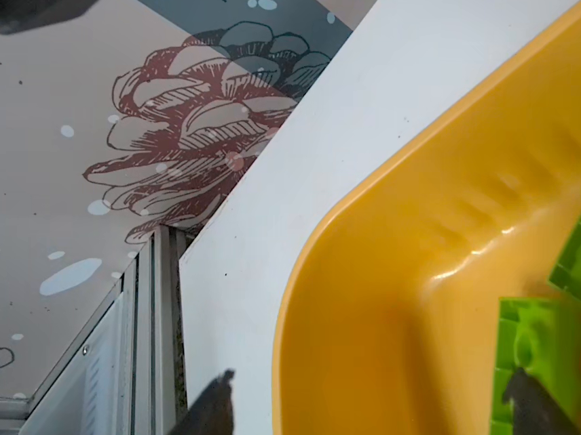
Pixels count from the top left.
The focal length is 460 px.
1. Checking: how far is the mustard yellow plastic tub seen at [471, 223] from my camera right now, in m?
around 0.188m
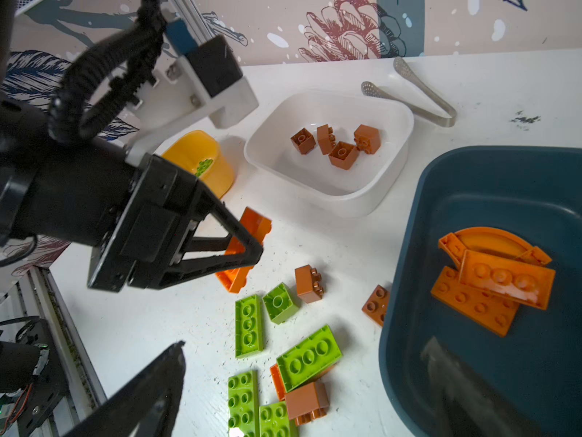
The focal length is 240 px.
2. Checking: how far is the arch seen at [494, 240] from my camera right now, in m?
around 0.231m
